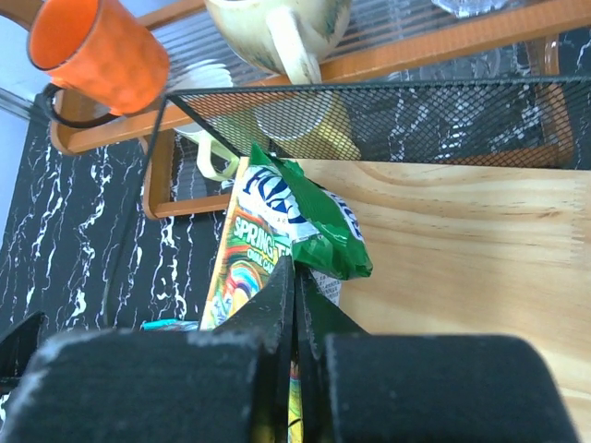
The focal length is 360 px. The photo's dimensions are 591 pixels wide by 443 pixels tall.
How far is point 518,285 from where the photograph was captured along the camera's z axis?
193mm

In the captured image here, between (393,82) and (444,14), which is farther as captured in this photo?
(444,14)

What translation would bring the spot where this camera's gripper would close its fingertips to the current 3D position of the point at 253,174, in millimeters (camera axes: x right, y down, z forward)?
(-19, -43, 18)

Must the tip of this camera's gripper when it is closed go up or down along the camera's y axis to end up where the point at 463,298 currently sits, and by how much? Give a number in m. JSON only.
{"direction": "down", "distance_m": 0.022}

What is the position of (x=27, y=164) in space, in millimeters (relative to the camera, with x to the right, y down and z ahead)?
(-522, -117, 686)

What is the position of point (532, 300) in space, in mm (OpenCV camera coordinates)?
(123, 40, 189)

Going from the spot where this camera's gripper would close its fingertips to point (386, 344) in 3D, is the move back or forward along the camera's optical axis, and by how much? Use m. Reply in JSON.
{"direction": "back", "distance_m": 0.115}

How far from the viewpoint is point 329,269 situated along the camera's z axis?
5.13 inches

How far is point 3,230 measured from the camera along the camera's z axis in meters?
0.670

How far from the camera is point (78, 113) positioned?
39.6 cm

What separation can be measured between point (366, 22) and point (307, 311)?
0.267 m

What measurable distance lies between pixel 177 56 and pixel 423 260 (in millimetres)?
312

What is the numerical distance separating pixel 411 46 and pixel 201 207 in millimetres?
313

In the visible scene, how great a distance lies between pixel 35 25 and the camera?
31.3cm

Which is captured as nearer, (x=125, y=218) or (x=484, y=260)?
(x=484, y=260)

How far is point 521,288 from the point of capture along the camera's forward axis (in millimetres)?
192

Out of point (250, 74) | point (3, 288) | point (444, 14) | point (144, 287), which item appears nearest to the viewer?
point (444, 14)

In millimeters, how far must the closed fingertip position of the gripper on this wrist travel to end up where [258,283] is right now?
35

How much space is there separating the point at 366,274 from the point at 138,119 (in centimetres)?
31.1

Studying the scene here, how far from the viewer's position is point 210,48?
355 mm

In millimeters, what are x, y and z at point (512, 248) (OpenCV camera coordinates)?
(118, 13, 198)

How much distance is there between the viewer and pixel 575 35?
0.364 meters

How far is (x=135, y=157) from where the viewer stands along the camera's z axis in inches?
22.65

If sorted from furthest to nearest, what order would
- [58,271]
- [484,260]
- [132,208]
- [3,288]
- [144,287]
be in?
[3,288], [58,271], [132,208], [144,287], [484,260]

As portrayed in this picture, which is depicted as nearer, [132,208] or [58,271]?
[132,208]

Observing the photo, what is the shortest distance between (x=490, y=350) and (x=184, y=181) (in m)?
0.528

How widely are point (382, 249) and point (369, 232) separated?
0.046ft
